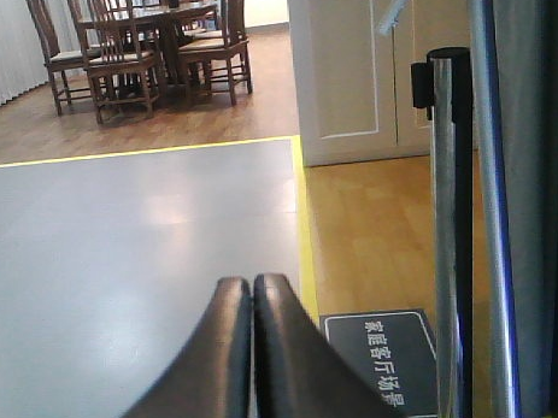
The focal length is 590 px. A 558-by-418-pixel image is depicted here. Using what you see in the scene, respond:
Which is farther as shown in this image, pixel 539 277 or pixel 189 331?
pixel 189 331

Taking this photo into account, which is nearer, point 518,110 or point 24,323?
point 518,110

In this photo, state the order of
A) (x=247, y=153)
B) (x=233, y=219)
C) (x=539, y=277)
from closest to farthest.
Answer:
(x=539, y=277) → (x=233, y=219) → (x=247, y=153)

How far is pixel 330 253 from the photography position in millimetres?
2085

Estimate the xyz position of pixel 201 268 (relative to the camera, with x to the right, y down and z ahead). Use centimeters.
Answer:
(-26.3, 20.0, 202.5)

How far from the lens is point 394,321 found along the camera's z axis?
5.458 feet

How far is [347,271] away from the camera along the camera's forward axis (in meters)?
1.971

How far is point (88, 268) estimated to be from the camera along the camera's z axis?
6.932 ft

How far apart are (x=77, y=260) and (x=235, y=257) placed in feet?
1.977

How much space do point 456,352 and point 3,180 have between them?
287.7cm

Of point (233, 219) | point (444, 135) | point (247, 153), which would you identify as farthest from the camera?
point (247, 153)

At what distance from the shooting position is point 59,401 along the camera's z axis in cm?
147.4

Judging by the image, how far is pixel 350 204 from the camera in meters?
2.484

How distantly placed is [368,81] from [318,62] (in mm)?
257

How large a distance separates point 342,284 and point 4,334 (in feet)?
3.413

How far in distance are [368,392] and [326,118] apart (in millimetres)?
2909

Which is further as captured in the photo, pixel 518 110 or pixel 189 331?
pixel 189 331

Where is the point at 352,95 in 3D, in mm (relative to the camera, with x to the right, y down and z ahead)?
(358, -554, 2885)

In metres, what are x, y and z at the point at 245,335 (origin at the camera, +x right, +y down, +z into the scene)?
(-0.005, 0.019, 0.093)

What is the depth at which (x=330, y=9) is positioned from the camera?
2.704 m

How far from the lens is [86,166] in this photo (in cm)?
322.2

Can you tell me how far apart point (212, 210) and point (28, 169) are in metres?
1.444

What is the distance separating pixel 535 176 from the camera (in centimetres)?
104.6
